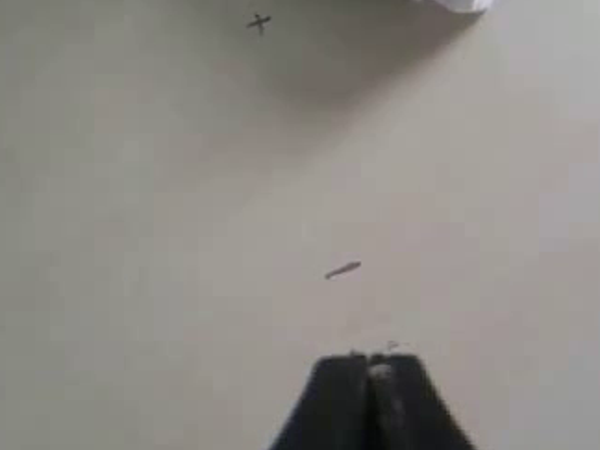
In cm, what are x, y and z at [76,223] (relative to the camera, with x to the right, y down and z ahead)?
(-7.9, -0.1, 32.9)

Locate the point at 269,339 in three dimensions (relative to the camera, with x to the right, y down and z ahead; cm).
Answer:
(-1.1, 4.0, 32.3)

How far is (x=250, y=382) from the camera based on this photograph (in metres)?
0.318

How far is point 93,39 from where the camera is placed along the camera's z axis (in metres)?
0.350

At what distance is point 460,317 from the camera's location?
1.092 feet

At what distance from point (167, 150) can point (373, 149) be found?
0.254 ft

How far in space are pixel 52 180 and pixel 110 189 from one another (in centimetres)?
2.0

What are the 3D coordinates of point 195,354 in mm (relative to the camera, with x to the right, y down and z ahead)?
(-36, 44, 319)

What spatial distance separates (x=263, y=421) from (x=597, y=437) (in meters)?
0.119

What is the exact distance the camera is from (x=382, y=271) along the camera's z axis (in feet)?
1.098

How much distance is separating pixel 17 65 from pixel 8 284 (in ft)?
0.272

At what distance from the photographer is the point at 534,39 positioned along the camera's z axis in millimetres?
371

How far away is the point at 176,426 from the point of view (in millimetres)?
312

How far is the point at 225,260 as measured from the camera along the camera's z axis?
0.330 meters

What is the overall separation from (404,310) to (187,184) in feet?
0.301

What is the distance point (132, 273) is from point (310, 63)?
0.349 ft

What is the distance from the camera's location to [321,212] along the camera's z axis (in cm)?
33.9

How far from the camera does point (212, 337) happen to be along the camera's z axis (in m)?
0.321
